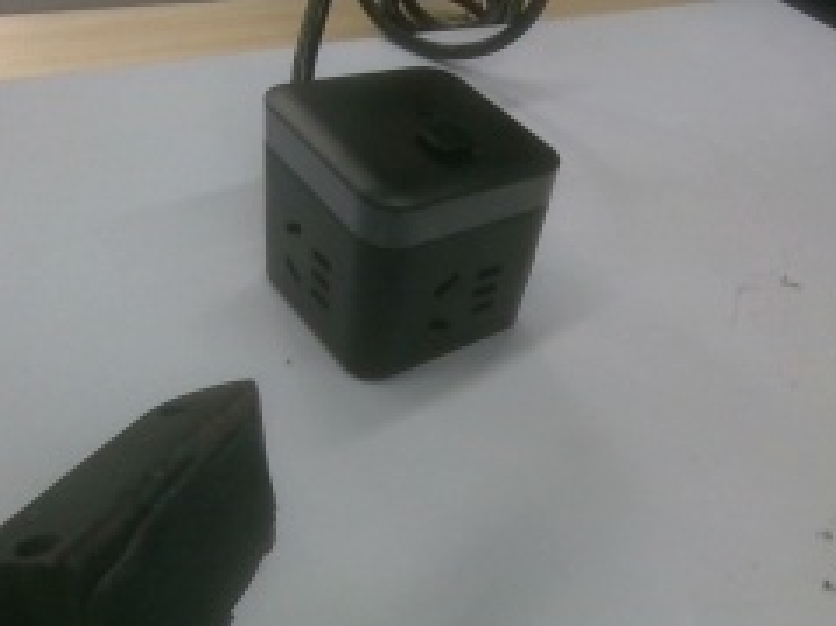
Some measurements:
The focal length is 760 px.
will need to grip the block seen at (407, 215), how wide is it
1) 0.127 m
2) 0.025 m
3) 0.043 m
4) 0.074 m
4
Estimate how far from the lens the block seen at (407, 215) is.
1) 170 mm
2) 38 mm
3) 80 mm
1
